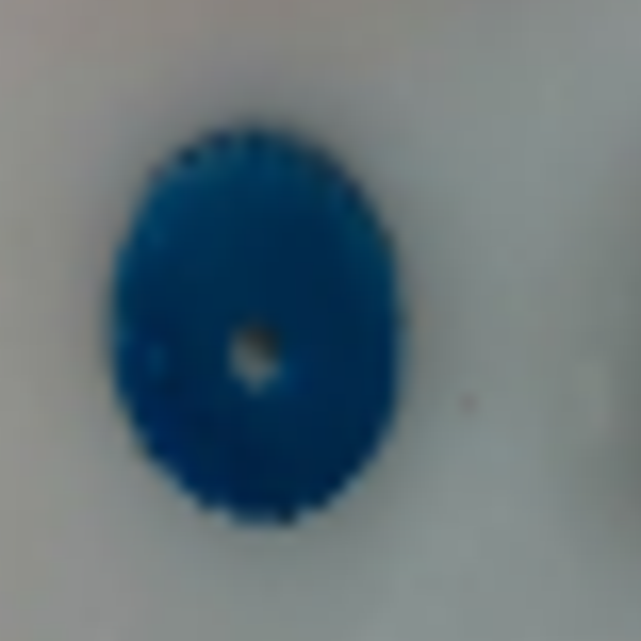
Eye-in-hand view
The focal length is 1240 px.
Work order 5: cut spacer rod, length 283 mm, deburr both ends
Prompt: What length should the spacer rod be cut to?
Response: 283 mm

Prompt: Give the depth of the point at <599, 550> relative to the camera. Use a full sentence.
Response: The point at <599, 550> is at a depth of 13.1 inches.

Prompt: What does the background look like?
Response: It is a plain, light grey surface with soft shading.

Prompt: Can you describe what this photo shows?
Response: A dark blue, oval-looking piece with a finely notched edge and a small hole near its middle is on a plain, pale grey background. The picture is blurry, and little else can be made out around it.

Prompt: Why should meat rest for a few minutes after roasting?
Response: Resting helps the meat keep more of its juices when it is cut.

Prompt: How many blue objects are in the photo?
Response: Just one.

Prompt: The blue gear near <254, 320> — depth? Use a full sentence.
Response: The blue gear near <254, 320> lies at roughly 11.9 inches from the camera.

